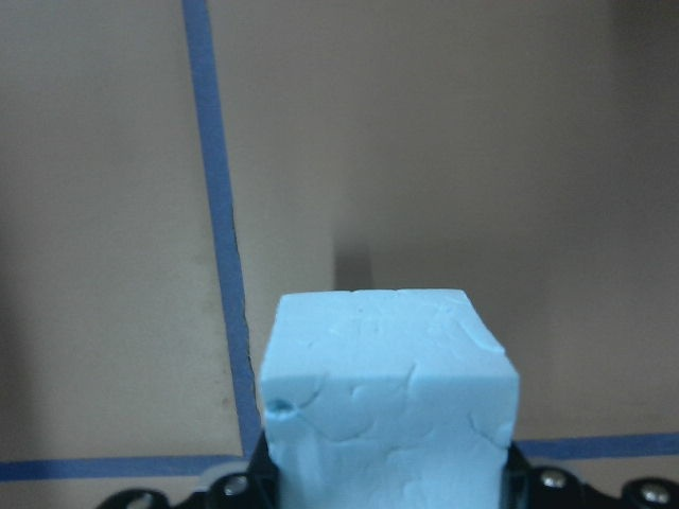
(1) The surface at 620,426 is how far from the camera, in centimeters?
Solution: 19.8cm.
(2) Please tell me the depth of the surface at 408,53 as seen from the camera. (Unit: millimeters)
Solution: 184mm.
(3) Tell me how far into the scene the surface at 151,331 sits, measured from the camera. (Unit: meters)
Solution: 0.211m.
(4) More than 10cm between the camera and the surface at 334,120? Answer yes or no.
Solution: Yes.
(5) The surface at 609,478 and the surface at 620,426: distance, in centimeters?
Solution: 2.3cm.
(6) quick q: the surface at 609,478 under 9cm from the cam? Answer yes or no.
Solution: No.
